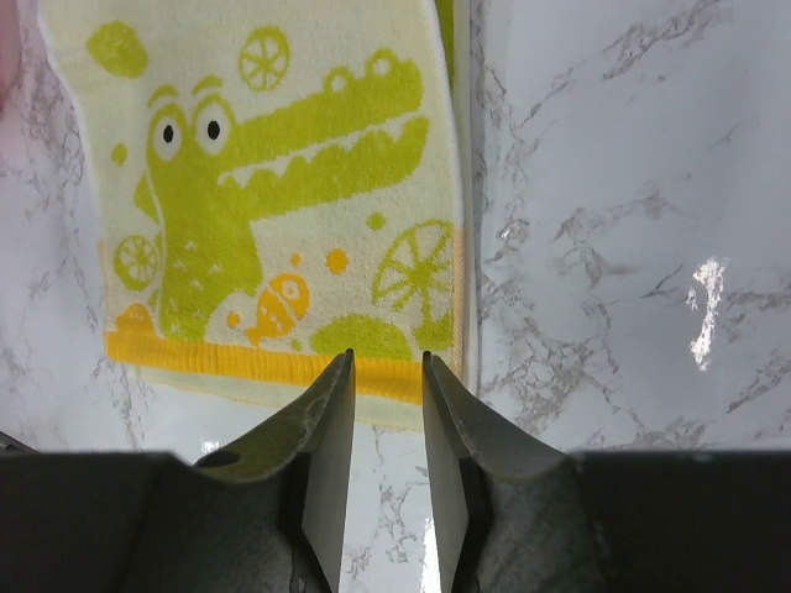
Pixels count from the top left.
The left/right displacement of the towel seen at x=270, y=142 relative to the tool tip is 5.8 centimeters to the left.
Counting only the direction the gripper points, the towel is ahead of the jaw tips by 13.1 centimeters.
